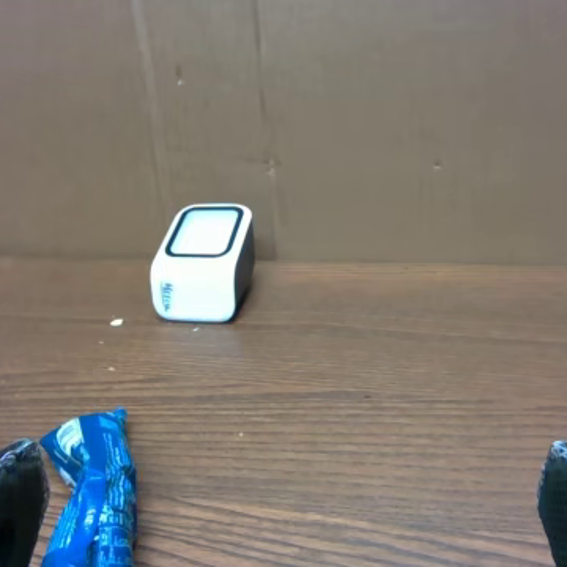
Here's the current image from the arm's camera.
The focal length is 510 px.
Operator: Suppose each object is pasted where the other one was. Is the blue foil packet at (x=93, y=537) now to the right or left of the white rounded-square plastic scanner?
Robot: right
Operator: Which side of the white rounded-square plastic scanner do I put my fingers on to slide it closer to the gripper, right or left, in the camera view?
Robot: left
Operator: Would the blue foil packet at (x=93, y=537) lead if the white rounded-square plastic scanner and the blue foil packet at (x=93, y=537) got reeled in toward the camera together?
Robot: yes
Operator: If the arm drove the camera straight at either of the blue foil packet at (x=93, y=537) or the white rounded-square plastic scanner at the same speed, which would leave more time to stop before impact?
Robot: the white rounded-square plastic scanner
